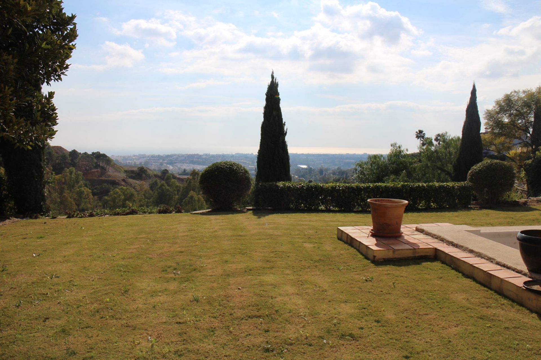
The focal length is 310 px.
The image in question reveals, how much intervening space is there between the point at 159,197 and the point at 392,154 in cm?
2896

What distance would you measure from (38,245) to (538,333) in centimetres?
781

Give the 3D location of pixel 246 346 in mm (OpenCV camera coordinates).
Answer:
(-223, 1578, 2980)

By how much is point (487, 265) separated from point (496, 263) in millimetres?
146

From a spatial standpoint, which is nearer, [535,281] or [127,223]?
[535,281]

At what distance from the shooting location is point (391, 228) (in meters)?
5.99

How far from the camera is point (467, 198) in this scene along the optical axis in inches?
489

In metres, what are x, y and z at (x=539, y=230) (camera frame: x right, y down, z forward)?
(3.45, 0.65, 4.04)

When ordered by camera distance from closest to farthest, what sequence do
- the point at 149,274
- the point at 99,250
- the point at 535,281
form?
1. the point at 535,281
2. the point at 149,274
3. the point at 99,250

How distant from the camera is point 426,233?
20.9 ft

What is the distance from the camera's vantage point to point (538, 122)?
2770 centimetres

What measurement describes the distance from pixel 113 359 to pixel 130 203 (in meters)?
29.5

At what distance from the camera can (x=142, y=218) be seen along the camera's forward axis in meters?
9.36

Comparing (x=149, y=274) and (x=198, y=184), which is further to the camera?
(x=198, y=184)

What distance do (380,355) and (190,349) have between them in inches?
68.4

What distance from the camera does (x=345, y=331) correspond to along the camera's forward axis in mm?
3223

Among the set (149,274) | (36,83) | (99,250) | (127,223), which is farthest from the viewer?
(127,223)

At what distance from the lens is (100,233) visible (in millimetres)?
7227

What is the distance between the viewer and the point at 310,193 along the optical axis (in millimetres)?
11875

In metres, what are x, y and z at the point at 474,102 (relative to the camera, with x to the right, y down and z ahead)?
(11.66, -4.41, 17.92)

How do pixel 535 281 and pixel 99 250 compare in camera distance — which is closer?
pixel 535 281

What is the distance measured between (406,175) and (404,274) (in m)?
18.7

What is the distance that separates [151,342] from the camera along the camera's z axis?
3.03 m
